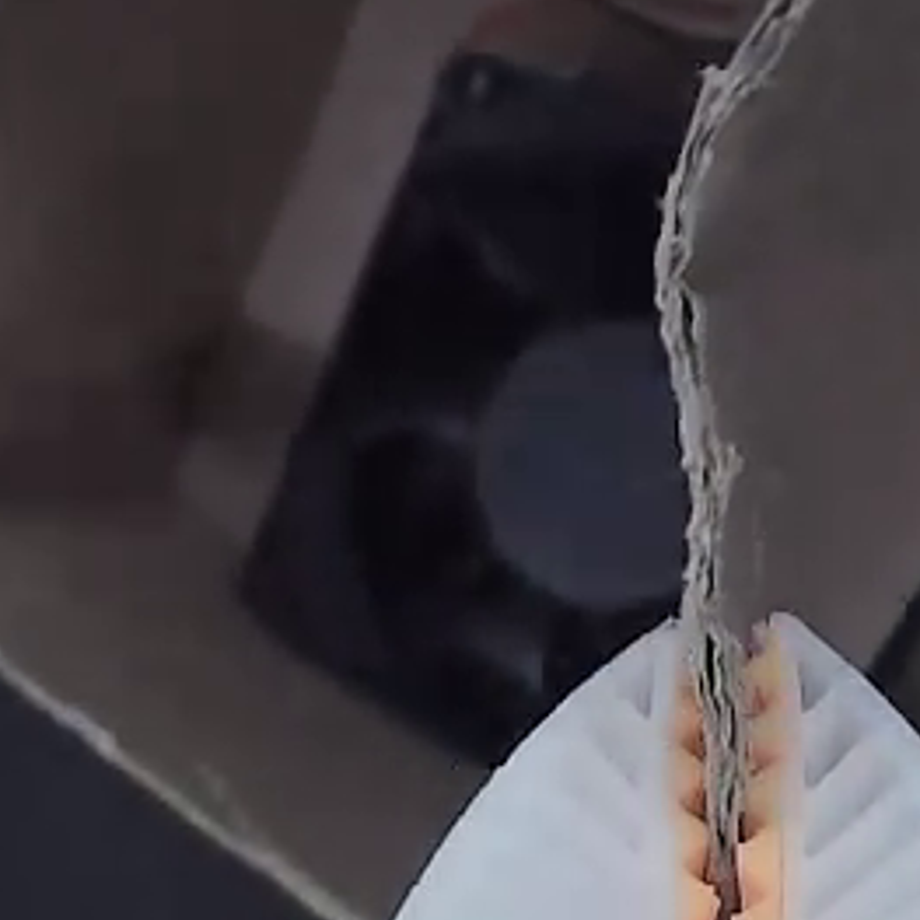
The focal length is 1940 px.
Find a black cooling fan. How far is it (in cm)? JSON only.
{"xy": [466, 540], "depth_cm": 28.6}
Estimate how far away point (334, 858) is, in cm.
23.3
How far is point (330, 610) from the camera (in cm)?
28.7
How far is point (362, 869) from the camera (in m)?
0.234
